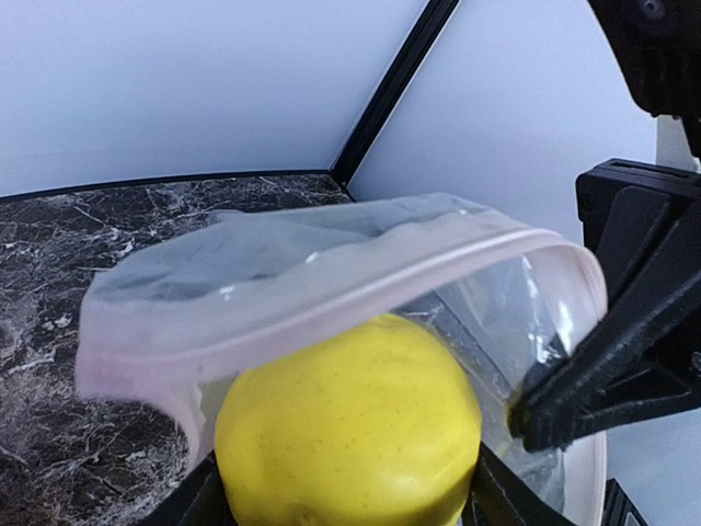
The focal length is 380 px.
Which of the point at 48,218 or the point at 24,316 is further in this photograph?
the point at 48,218

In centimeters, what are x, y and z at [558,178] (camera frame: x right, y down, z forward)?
(30.1, -11.9, 45.3)

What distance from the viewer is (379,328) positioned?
0.289ft

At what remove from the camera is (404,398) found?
0.074 meters

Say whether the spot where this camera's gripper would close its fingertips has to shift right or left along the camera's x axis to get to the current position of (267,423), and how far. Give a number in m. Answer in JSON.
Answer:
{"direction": "left", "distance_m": 0.018}

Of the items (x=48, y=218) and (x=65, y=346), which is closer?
(x=65, y=346)

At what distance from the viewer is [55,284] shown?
27.4 cm

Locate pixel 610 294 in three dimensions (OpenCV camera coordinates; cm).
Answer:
(6.7, 0.7, 7.7)

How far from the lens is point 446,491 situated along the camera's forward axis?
0.068 m

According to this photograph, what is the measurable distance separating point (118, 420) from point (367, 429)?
0.831ft

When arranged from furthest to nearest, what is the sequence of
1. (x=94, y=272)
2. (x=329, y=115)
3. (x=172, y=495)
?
1. (x=329, y=115)
2. (x=94, y=272)
3. (x=172, y=495)

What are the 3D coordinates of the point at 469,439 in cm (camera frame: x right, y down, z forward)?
(2.9, 4.0, 7.5)

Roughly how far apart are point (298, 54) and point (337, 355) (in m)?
0.481

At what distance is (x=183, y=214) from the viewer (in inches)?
16.22

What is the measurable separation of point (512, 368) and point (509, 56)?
1.785 ft

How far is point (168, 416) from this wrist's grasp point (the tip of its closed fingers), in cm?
22.2

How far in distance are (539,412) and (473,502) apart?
2.9 centimetres

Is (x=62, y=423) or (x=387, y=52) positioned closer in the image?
(x=62, y=423)

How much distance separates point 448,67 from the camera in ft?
1.737

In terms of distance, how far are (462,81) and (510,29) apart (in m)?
0.118

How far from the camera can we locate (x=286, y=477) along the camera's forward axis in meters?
0.066

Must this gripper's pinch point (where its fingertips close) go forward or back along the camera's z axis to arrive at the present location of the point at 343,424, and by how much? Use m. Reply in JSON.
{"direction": "back", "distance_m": 0.023}

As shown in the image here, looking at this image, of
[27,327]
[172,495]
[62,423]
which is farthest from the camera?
[27,327]

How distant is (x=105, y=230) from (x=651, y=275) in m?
0.424

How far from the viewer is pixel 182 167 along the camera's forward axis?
18.73 inches

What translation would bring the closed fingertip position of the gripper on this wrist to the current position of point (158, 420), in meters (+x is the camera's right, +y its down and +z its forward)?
(-0.143, 0.066, 0.157)

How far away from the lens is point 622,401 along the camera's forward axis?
0.256 ft
